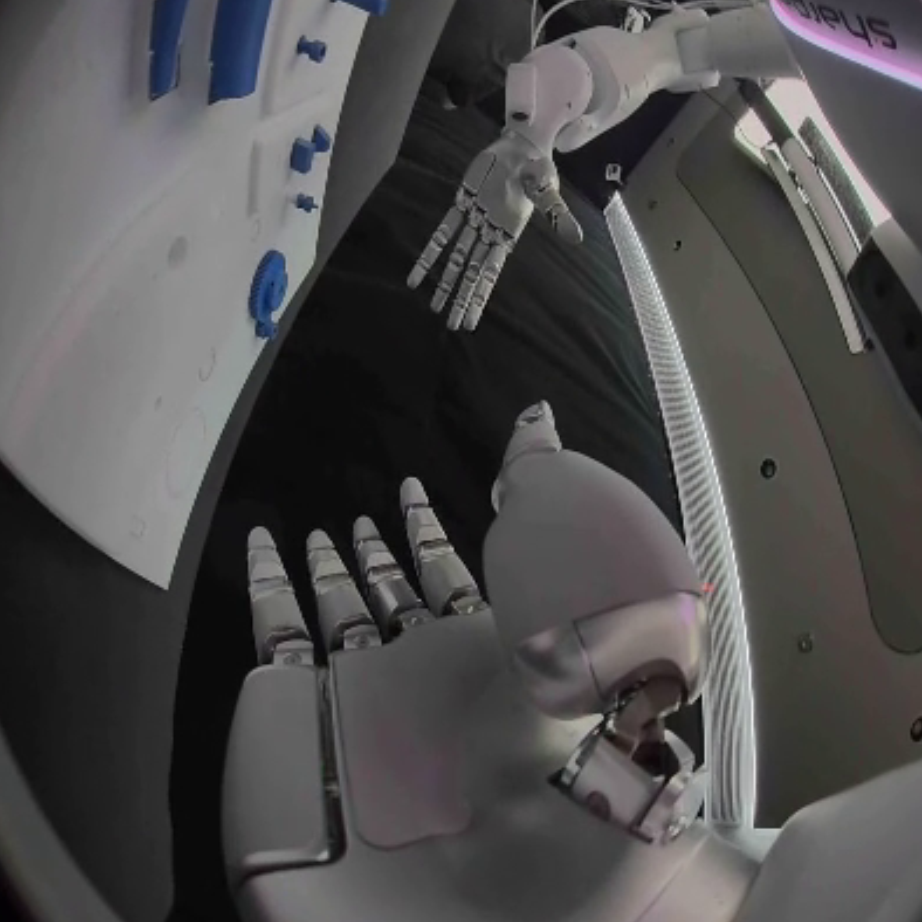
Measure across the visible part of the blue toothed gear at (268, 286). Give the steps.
True size ≈ 7.5 cm
Endpoints: (257, 333), (277, 251)
Apparent size = √((277 - 257)² + (333 - 251)²) = 84 px
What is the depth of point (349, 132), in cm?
33.2
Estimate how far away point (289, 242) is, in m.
0.287
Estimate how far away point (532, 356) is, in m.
1.192
